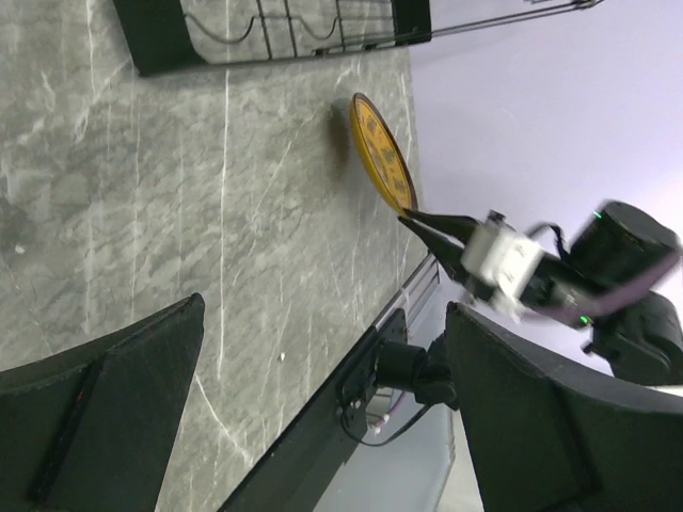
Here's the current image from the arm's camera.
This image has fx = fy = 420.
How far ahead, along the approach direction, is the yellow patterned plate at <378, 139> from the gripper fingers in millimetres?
roughly 348 millimetres

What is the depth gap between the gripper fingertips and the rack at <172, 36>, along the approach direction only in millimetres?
roughly 144 millimetres

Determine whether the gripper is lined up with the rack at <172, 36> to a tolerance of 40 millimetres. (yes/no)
no

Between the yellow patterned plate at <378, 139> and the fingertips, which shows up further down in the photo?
the fingertips

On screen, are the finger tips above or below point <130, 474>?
above

